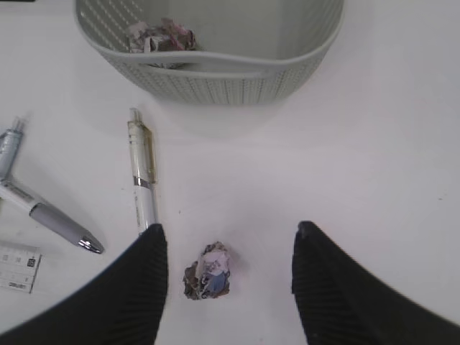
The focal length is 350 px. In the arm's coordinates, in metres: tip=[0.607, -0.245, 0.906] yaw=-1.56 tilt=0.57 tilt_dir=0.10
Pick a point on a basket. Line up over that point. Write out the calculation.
Basket: at (262, 46)
Where the gripper would land: (235, 219)
Offset right in the picture ~ 0.022 m
Offset up in the picture ~ 0.136 m
Picture right, in the arm's axes = (cos(yaw), sin(yaw)) = (cos(-1.56), sin(-1.56)) = (0.011, -1.000)
Picture up, in the arm's axes = (-sin(yaw), cos(yaw)) = (1.000, 0.011)
Move = offset right * picture right + offset up * picture up = 0.022 * (0.011, -1.000) + 0.136 * (1.000, 0.011) = (0.136, -0.021) m
Goal = tip + move = (0.607, -0.245) + (0.136, -0.021) = (0.743, -0.266) m
Distance to move = sqrt(0.136**2 + (-0.021)**2) = 0.138 m
Already lined up (within 0.02 m)? 0.138 >= 0.02, so no
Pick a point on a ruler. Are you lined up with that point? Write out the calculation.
Ruler: at (19, 259)
Where the gripper would land: (235, 219)
Offset right in the picture ~ -0.147 m
Offset up in the picture ~ -0.025 m
Picture right, in the arm's axes = (cos(yaw), sin(yaw)) = (cos(-1.56), sin(-1.56)) = (0.011, -1.000)
Picture up, in the arm's axes = (-sin(yaw), cos(yaw)) = (1.000, 0.011)
Move = offset right * picture right + offset up * picture up = -0.147 * (0.011, -1.000) + (-0.025) * (1.000, 0.011) = (-0.027, 0.147) m
Goal = tip + move = (0.607, -0.245) + (-0.027, 0.147) = (0.580, -0.098) m
Distance to move = sqrt((-0.027)**2 + 0.147**2) = 0.149 m
Lined up (within 0.02 m)? 0.149 >= 0.02, so no
